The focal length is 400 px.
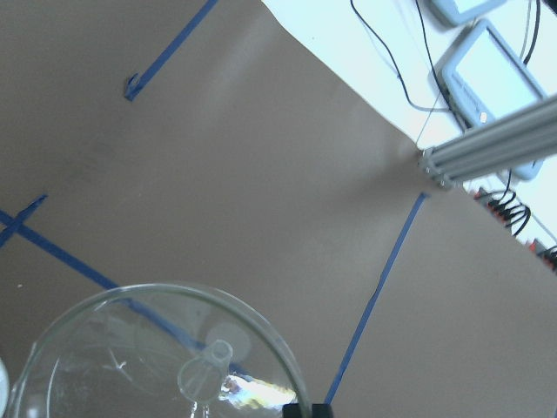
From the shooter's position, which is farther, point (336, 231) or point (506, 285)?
point (506, 285)

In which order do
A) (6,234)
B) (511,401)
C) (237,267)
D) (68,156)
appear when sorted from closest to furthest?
(6,234)
(68,156)
(237,267)
(511,401)

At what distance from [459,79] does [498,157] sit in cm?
34.7

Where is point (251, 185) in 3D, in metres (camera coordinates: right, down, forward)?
(-0.034, -0.032, 0.505)

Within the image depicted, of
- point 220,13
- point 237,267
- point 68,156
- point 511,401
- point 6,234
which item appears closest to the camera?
point 6,234

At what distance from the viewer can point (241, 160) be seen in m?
0.505

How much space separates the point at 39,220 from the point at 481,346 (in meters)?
0.619

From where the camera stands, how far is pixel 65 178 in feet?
1.389

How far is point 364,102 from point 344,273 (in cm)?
25.4

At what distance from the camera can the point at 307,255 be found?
1.701ft

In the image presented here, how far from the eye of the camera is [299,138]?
543 mm

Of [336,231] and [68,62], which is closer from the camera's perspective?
[68,62]

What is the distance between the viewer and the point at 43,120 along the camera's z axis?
42.5cm

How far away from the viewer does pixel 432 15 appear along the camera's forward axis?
840mm

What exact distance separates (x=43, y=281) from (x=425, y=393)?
49.8cm

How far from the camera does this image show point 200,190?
478mm

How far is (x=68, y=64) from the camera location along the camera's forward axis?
445 millimetres

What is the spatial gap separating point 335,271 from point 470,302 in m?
0.242

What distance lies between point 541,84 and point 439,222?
1.885 ft

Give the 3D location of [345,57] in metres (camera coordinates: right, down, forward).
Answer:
(0.123, -0.278, 0.735)

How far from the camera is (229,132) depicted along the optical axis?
505 mm

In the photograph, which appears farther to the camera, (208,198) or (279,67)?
(279,67)

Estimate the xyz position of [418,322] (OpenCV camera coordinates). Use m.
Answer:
(0.197, 0.158, 0.570)
